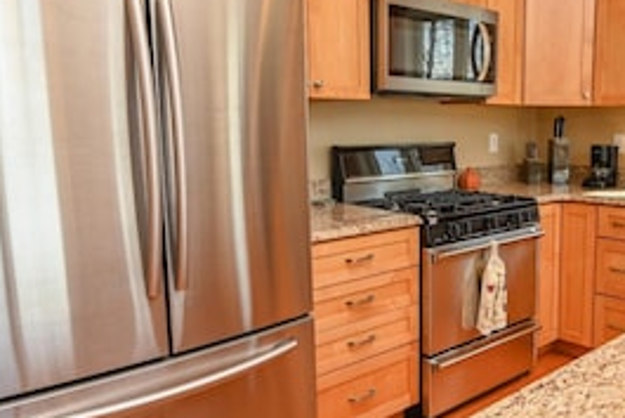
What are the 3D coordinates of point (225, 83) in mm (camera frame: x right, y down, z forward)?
(-202, -324, 1657)

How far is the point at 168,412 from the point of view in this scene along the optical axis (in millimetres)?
1648

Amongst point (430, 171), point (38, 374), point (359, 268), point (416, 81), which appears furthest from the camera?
point (430, 171)

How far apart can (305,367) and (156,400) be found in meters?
0.47

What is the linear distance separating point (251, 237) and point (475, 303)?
1.22 meters

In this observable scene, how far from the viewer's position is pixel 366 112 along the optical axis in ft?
9.90

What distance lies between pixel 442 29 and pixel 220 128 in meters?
1.49

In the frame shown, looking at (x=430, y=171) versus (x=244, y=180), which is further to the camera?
(x=430, y=171)

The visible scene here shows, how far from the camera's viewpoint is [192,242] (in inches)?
64.5

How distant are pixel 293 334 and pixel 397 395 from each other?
785 mm

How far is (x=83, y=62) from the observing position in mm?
1484

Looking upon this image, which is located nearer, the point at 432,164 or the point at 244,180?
the point at 244,180

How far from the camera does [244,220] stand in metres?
1.72

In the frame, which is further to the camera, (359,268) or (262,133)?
(359,268)

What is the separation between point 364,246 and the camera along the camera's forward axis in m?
2.24

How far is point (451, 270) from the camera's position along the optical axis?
2.45m

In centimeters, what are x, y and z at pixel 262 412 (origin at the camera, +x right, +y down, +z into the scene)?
(-12, 59, 183)

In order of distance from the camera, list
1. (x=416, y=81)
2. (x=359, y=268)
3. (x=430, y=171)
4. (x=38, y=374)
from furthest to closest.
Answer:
(x=430, y=171) → (x=416, y=81) → (x=359, y=268) → (x=38, y=374)

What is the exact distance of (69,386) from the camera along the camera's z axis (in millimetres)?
1534

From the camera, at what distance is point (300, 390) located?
6.28 ft

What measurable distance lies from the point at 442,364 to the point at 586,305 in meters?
0.97

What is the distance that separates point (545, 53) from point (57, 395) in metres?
2.75

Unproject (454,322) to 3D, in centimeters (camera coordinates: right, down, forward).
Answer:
(62, 48, 250)
